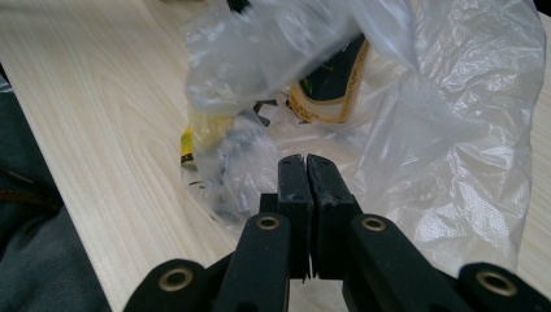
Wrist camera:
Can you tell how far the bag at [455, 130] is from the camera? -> 23.4 centimetres
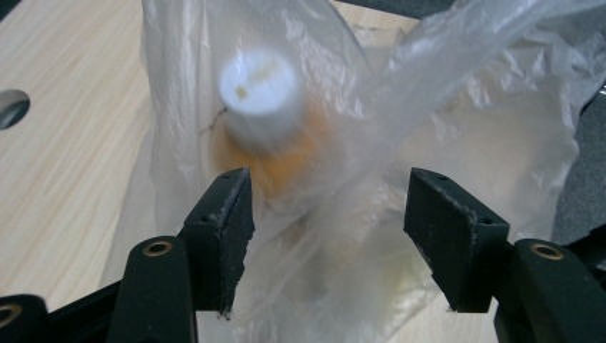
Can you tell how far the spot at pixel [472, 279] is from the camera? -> 7.4 centimetres
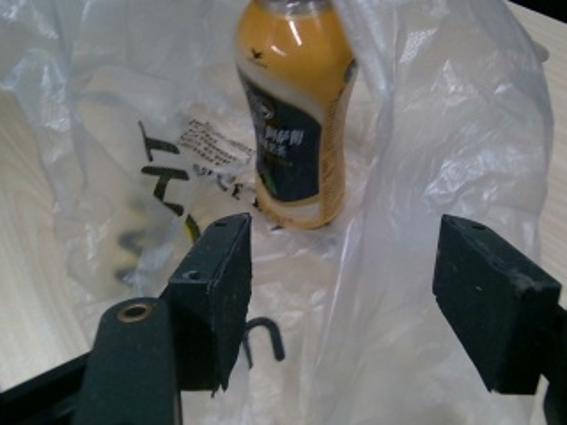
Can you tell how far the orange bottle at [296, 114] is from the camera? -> 18.3 centimetres
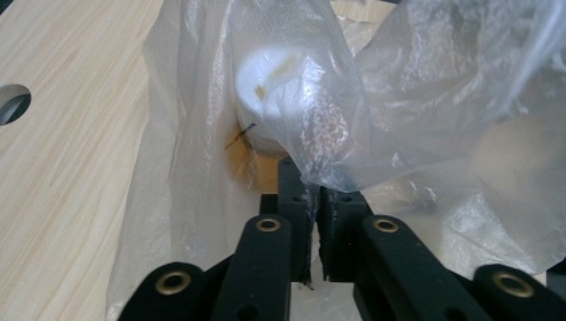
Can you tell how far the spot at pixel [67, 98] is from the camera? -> 29.3 centimetres
